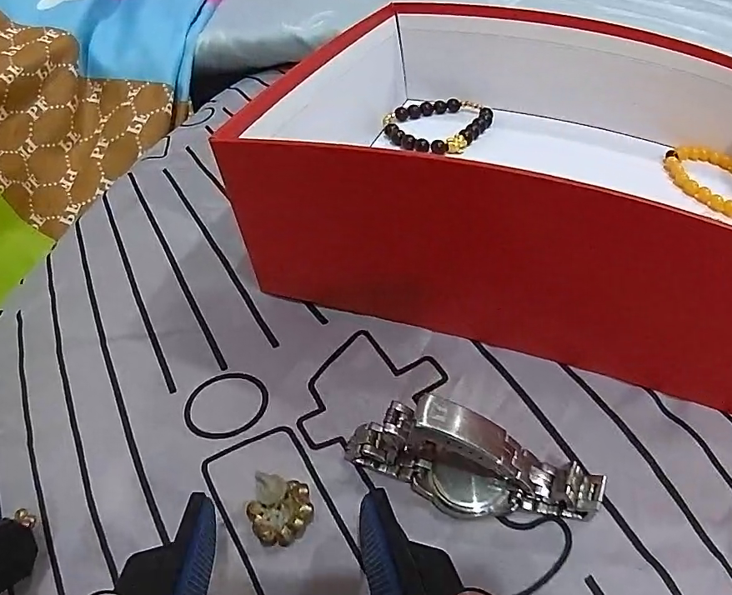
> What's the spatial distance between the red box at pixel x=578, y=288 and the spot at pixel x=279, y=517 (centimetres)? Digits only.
10.1
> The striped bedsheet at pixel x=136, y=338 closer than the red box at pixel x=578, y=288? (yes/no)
No.
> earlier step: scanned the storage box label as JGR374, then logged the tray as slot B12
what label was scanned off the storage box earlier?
the storage box label was scanned as JGR374.
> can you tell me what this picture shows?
a gripper is reaching toward a small gold ornament on a grey patterned cloth, with a silver watch nearby and a red box holding beaded bracelets behind.
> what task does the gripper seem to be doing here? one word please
sorting
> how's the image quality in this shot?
a bit soft and grainy
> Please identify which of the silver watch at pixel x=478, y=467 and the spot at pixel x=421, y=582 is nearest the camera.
spot at pixel x=421, y=582
